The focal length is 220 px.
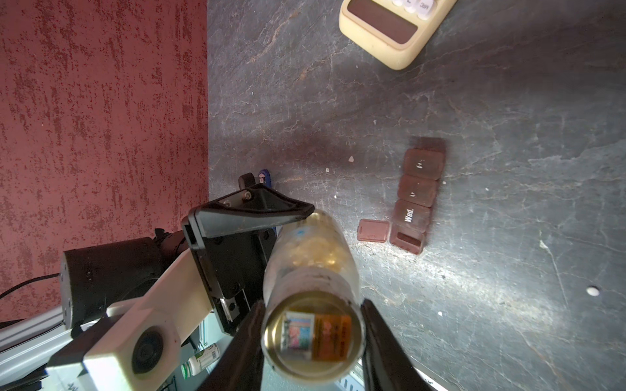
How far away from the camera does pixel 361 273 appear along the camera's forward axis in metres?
0.338

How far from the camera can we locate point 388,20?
0.254 metres

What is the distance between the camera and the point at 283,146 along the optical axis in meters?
0.435

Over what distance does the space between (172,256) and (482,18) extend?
373 millimetres

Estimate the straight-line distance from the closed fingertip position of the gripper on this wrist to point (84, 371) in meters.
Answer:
0.106

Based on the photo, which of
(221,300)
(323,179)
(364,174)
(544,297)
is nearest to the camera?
(221,300)

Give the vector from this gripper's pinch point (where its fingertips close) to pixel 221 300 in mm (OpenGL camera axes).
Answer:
(-70, -34, -84)

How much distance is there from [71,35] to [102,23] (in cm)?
6.9

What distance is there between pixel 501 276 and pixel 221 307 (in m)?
0.271

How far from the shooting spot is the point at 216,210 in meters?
0.156

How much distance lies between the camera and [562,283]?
0.641 ft

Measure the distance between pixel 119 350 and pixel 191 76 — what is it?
72.1 centimetres

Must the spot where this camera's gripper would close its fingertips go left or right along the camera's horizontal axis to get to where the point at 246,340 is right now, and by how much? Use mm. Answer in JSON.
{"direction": "left", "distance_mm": 20}

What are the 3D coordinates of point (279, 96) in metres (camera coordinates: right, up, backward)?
(-0.058, 0.170, -0.427)

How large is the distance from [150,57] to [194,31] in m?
0.147

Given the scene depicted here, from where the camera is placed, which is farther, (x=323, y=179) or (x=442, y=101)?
(x=323, y=179)

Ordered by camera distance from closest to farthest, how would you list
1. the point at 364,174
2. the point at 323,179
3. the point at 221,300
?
1. the point at 221,300
2. the point at 364,174
3. the point at 323,179

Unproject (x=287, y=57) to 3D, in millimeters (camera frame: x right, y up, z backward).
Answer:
(-41, 227, -403)

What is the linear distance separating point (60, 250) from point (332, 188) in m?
0.669

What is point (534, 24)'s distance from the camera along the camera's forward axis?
192mm

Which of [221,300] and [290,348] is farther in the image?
[221,300]

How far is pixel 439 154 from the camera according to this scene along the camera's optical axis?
9.13 inches

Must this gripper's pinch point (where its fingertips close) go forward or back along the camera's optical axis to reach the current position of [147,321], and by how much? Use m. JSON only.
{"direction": "forward", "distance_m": 0.029}

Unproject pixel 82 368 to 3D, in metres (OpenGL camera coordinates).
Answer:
(-0.104, -0.076, -0.100)

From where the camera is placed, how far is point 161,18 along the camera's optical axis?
1.903 feet

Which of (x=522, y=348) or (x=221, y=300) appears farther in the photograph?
(x=522, y=348)

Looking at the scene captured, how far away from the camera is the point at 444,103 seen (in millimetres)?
244
